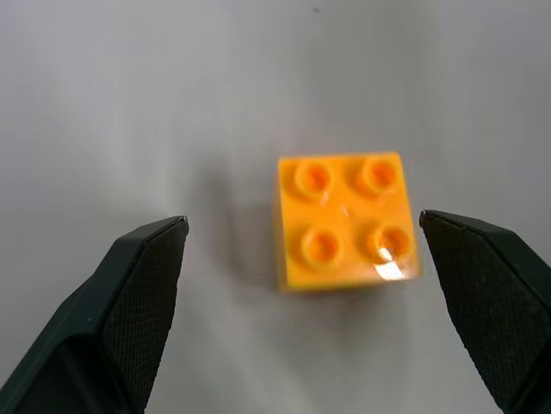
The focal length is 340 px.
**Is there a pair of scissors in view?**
No, there are no scissors in view.

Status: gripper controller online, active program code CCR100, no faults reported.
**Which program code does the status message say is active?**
CCR100

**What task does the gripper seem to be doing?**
Reaching to pick up a toy brick

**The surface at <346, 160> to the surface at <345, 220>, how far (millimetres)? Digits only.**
17

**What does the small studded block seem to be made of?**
Shiny plastic

